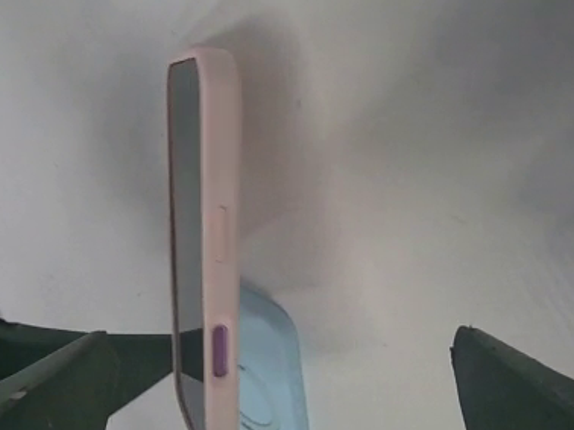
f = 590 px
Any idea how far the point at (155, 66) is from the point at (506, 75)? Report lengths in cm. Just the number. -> 16
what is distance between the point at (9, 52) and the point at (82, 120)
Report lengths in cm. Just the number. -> 7
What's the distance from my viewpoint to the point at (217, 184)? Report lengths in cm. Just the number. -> 19
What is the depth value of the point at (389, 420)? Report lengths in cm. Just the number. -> 27
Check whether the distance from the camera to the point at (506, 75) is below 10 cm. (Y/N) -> N.
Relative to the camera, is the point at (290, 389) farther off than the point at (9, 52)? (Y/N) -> N.
